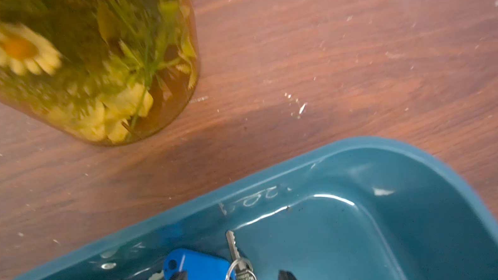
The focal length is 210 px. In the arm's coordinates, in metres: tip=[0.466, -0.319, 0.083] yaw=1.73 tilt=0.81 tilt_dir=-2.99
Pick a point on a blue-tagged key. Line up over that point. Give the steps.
Blue-tagged key: pixel (207, 269)
Going straight down, the gripper lands at: (227, 258)
Offset right in the image ≈ -0.013 m
Offset up in the image ≈ -0.005 m
Image right, in the arm's axes = (cos(yaw), sin(yaw)) = (cos(1.73), sin(1.73)) = (-0.159, 0.987)
Image up, in the arm's axes = (-sin(yaw), cos(yaw)) = (-0.987, -0.159)
Move = offset right · image right + offset up · image up = -0.013 · (-0.159, 0.987) + (-0.005) · (-0.987, -0.159) = (0.007, -0.012) m
New position = tip + move = (0.466, -0.319) + (0.007, -0.012) = (0.473, -0.331) m
Length of the move = √(0.007² + (-0.012)²) = 0.014 m
Lined up to begin with (within 0.02 m)? 0.014 < 0.02, so yes
